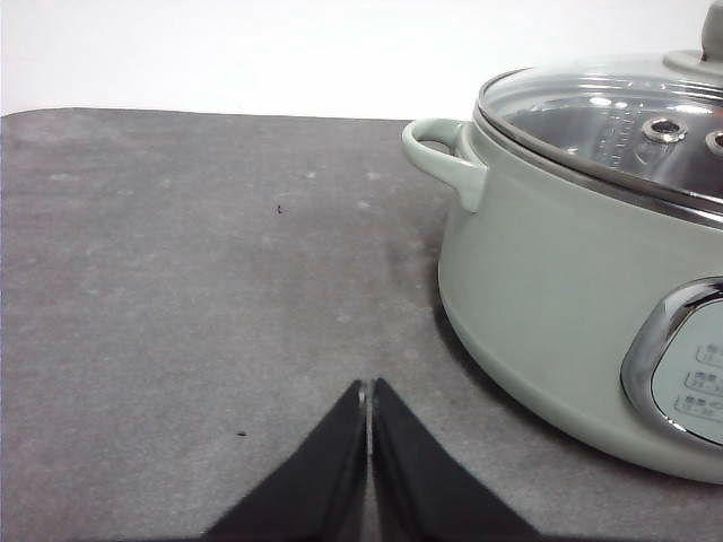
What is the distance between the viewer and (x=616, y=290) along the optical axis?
0.657 ft

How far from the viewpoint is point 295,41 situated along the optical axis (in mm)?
662

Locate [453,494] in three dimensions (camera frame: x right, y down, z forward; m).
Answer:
(0.010, 0.029, 0.067)

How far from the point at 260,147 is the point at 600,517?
1.659 feet

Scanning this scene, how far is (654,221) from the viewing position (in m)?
0.18

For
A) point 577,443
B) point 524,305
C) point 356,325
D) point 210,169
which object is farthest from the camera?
point 210,169

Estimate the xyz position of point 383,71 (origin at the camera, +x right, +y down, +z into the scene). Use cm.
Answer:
(1.0, -26.9, 69.6)

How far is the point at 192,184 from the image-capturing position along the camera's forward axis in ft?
1.64

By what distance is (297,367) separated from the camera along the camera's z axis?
29.7 cm

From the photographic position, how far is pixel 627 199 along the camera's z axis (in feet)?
0.61

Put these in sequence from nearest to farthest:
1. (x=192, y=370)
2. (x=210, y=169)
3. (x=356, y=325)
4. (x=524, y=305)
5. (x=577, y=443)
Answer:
(x=524, y=305) < (x=577, y=443) < (x=192, y=370) < (x=356, y=325) < (x=210, y=169)

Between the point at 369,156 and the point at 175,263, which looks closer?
the point at 175,263

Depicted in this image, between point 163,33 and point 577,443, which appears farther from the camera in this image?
point 163,33

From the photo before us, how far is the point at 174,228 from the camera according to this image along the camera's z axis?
0.42 m

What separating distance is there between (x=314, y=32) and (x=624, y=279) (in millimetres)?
580

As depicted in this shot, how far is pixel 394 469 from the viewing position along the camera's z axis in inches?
3.16

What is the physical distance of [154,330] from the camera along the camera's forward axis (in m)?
0.32

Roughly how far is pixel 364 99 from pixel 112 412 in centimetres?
56.4

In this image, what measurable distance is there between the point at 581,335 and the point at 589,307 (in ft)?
0.05

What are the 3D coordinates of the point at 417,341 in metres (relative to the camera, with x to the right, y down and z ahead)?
(0.026, 0.045, 0.323)

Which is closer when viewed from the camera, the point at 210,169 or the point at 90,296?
the point at 90,296

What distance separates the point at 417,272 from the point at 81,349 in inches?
8.91

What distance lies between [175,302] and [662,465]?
290mm
